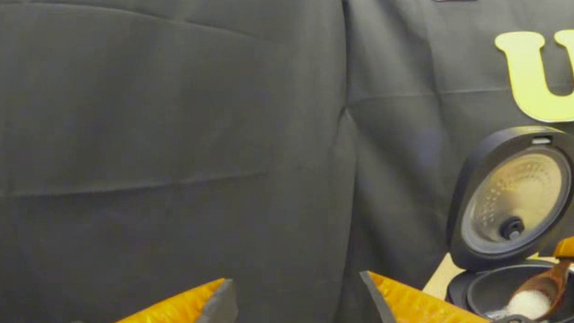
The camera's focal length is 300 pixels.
[INFO] 3D distance between the spot at pixel (120,222) and the spot at pixel (148,85): 32 cm
[INFO] 3D distance between the spot at pixel (173,269) and the spot at pixel (189,280): 6 cm
[INFO] 3D distance between the spot at pixel (73,113) and the spot at pixel (104,93): 8 cm
[INFO] more remote of the spot at pixel (173,269) and the spot at pixel (104,93): The spot at pixel (173,269)
[INFO] camera range to the spot at pixel (189,280): 62 cm
[INFO] viewer distance to the spot at pixel (73,113): 44 cm
[INFO] distance camera to the spot at pixel (120,222): 52 cm
[INFO] closer to viewer the spot at pixel (201,141) vs the spot at pixel (148,85): The spot at pixel (148,85)
